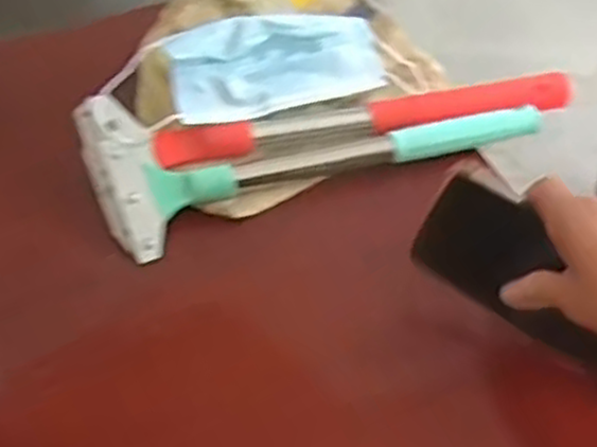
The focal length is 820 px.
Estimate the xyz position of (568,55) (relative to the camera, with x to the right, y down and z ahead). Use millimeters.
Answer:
(480, -299, 1439)

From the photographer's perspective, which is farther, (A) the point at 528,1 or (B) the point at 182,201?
(A) the point at 528,1

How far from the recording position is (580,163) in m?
1.328

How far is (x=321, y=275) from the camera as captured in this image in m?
0.577

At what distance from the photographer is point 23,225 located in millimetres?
638

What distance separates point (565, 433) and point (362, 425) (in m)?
0.129

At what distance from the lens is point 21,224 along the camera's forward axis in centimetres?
64.2

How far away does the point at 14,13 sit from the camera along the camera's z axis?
6.291 ft

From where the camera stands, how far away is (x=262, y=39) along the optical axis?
0.647 m

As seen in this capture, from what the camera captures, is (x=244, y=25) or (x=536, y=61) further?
(x=536, y=61)

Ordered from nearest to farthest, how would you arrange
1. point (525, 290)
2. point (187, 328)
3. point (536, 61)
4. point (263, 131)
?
point (525, 290) → point (187, 328) → point (263, 131) → point (536, 61)

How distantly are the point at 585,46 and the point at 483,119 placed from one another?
919 mm

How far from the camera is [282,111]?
0.638m

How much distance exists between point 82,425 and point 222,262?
145 mm

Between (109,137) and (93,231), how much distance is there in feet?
0.233

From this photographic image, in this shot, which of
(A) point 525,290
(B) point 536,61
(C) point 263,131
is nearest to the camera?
(A) point 525,290

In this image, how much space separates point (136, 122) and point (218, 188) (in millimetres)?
83

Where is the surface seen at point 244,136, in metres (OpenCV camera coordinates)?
(-0.041, -0.066, 0.619)

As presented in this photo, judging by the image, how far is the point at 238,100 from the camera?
2.080 feet

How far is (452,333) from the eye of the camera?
0.544 meters

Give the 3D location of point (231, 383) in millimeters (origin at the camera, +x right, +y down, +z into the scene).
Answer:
(-42, 102, 519)

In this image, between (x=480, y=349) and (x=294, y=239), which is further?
(x=294, y=239)

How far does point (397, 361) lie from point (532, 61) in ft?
3.565
